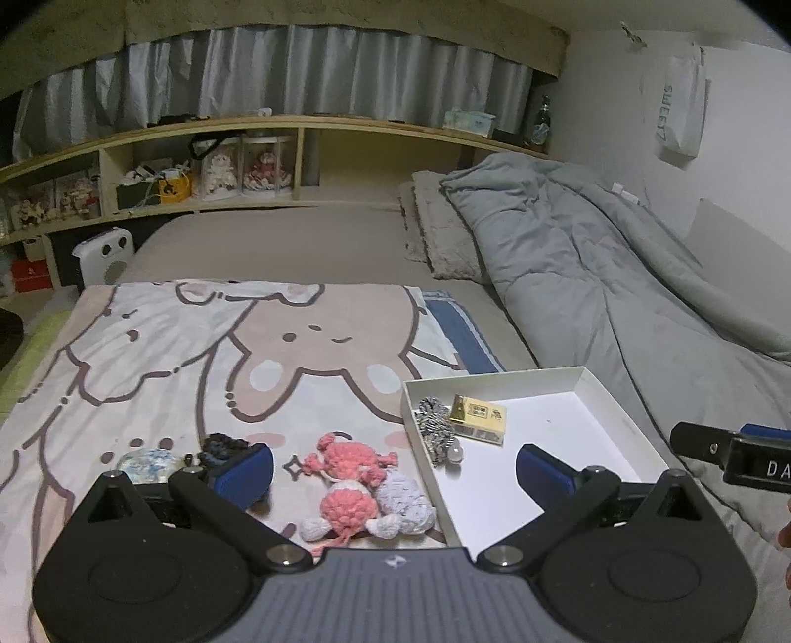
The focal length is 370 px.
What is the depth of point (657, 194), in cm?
84.4
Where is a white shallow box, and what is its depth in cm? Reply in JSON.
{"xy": [613, 420], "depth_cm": 48.0}
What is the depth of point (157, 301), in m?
0.576
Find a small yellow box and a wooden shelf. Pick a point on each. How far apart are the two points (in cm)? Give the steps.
Small yellow box: at (479, 418), depth ≈ 45.5 cm
Wooden shelf: at (198, 206), depth ≈ 100.6 cm
Offset in the image plane ≈ 94.3 cm
Depth offset = 100.6 - 45.5 = 55.1 cm
Total distance = √(offset in the image plane² + depth offset²) = √(94.3² + 55.1²) = 109.2 cm
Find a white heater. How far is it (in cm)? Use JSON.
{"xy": [104, 257], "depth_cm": 85.2}
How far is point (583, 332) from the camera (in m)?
0.584
